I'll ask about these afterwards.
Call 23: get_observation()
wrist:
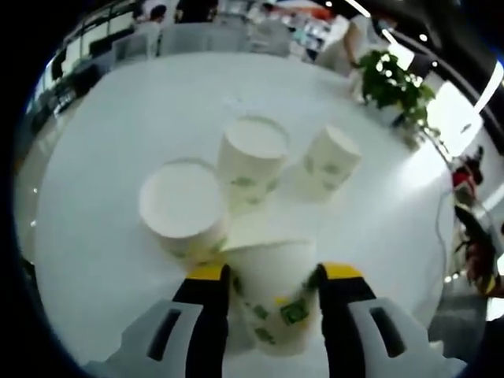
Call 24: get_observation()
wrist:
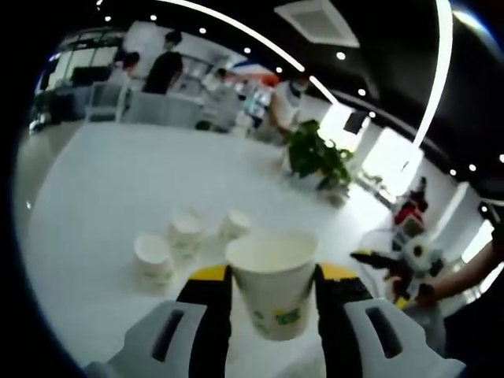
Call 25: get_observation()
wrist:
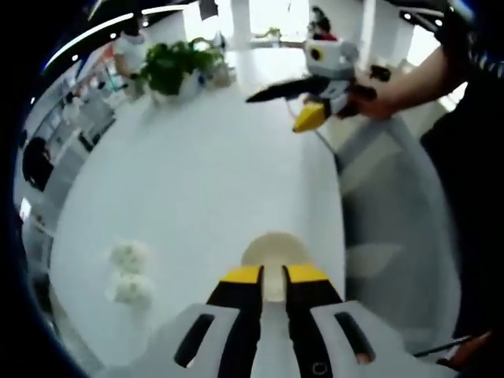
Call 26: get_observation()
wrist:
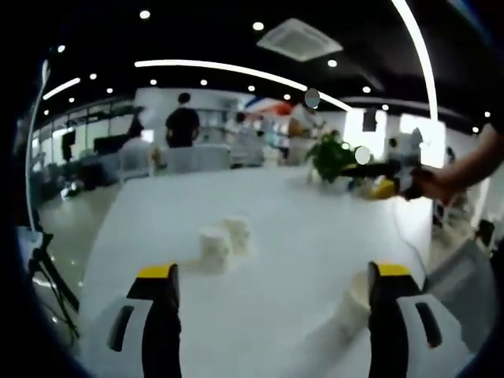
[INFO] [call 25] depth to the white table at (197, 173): 36 cm
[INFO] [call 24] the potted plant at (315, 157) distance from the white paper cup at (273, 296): 70 cm
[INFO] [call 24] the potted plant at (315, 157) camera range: 72 cm
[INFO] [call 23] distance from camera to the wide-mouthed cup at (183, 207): 8 cm
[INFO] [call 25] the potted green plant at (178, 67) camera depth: 43 cm
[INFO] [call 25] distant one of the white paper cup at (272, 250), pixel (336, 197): Pixel (336, 197)
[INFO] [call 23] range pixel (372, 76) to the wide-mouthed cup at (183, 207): 73 cm
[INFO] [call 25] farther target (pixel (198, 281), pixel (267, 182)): Pixel (267, 182)
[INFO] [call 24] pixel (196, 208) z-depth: 38 cm
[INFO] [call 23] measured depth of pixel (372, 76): 43 cm
